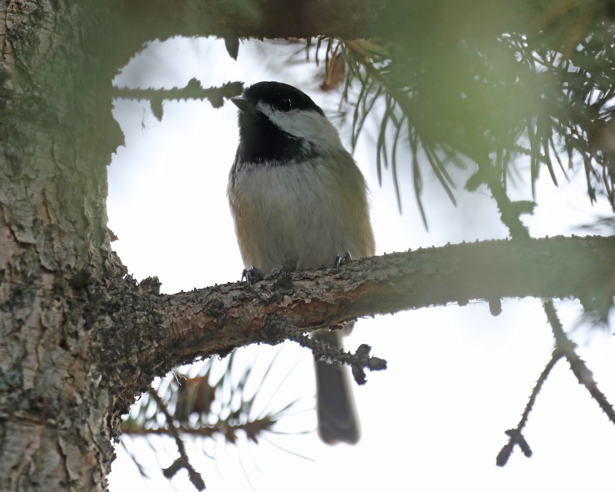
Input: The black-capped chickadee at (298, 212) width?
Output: 0.045m
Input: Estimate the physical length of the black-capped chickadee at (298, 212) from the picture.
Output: 0.125m
